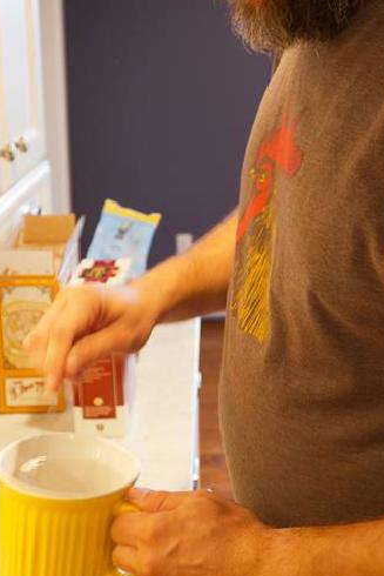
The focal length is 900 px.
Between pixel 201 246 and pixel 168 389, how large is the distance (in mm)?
538

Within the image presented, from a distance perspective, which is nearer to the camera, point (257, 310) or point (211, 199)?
point (257, 310)

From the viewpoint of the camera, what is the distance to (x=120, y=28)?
407 centimetres

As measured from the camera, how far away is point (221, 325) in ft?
14.3

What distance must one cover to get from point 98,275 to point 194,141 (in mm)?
2874

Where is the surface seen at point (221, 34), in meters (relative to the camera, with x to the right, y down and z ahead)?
(0.13, -1.18, 4.09)

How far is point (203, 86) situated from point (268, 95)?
3313 mm

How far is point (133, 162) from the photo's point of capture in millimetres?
4268

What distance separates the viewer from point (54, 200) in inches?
163

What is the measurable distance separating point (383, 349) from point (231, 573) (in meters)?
0.20

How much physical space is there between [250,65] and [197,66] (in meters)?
0.25

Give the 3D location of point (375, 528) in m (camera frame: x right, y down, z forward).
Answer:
(0.13, 0.17, 0.65)

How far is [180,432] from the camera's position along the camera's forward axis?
4.68ft

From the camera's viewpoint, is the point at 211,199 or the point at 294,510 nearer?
the point at 294,510

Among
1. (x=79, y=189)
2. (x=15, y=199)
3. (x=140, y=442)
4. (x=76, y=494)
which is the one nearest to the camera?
(x=76, y=494)

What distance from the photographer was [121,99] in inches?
164

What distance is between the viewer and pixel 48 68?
4.03 metres

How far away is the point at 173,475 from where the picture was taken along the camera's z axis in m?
1.29

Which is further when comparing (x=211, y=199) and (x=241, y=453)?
(x=211, y=199)

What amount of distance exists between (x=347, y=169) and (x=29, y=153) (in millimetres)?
1229

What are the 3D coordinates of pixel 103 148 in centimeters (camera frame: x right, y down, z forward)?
(-42, -66, 424)

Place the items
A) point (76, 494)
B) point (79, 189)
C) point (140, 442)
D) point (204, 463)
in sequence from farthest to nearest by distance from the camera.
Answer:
point (79, 189) → point (204, 463) → point (140, 442) → point (76, 494)

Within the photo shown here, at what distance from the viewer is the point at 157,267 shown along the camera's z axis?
112cm
